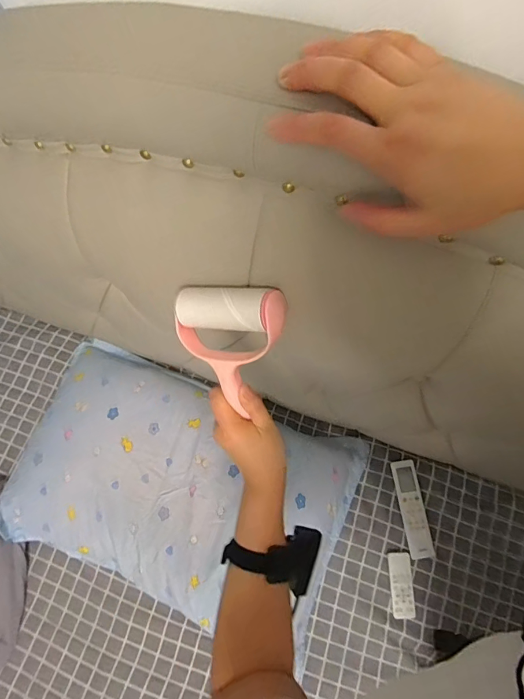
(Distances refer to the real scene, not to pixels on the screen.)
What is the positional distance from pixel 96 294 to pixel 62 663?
752 mm

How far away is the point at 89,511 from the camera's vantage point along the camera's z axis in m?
0.84

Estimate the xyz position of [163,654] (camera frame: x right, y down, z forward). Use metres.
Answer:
(-0.195, 0.607, 0.812)

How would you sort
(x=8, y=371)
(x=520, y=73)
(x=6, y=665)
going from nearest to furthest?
(x=520, y=73) → (x=6, y=665) → (x=8, y=371)

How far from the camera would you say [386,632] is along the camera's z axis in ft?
2.67

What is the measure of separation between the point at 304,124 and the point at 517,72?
309mm

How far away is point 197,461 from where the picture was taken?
2.816 ft

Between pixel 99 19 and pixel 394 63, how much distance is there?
0.26 m

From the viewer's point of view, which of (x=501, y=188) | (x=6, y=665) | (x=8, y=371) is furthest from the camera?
(x=8, y=371)

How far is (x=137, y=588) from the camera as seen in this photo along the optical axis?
839 mm

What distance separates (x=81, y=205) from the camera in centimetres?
42.8

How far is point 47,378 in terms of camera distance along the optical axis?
1021 mm

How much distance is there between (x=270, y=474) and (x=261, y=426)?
5.6 cm

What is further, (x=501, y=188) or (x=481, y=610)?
(x=481, y=610)

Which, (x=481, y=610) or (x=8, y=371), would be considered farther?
(x=8, y=371)

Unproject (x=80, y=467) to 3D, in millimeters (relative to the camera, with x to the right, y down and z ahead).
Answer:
(-378, 245, 851)

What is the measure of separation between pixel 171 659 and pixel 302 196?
0.90 metres

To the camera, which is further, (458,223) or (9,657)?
(9,657)

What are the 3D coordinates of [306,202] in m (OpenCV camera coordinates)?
(0.037, -0.124, 0.343)

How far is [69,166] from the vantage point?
0.41 m

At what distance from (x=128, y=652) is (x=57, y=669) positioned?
14.1 cm

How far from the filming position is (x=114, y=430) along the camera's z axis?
2.887ft

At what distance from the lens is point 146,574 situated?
2.680ft
